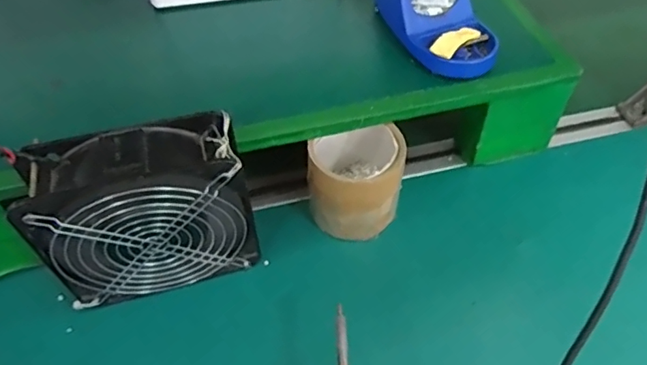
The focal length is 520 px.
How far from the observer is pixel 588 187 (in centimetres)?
50.8

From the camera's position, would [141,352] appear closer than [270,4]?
Yes

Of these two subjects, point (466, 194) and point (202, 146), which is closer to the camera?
point (202, 146)

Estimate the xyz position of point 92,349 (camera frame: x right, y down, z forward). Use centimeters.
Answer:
(-18.3, 13.3, 42.6)

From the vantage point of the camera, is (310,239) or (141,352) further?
(310,239)

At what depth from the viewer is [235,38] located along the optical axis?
1.734 feet

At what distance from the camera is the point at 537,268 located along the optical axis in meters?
0.464

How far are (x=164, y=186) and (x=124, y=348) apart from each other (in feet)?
0.508

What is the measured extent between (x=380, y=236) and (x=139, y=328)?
223 millimetres

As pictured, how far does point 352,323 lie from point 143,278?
0.588 ft

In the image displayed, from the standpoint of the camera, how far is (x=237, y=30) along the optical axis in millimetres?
533

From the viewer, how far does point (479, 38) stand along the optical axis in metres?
0.477

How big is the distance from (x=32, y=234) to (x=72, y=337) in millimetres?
117

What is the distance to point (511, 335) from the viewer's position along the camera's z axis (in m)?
0.432

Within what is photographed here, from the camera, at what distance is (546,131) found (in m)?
0.537

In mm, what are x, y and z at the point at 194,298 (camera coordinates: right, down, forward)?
(-110, 99, 451)

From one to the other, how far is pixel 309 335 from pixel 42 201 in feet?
0.731

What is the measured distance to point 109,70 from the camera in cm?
48.9

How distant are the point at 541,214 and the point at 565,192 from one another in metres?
0.038

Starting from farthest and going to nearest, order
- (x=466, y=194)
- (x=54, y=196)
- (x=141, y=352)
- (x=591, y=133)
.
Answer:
(x=591, y=133)
(x=466, y=194)
(x=141, y=352)
(x=54, y=196)

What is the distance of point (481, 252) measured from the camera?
0.480 meters

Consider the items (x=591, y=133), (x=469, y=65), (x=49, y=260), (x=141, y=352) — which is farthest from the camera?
(x=591, y=133)

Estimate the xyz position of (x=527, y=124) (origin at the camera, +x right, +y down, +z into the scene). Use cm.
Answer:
(20.8, -5.9, 51.7)
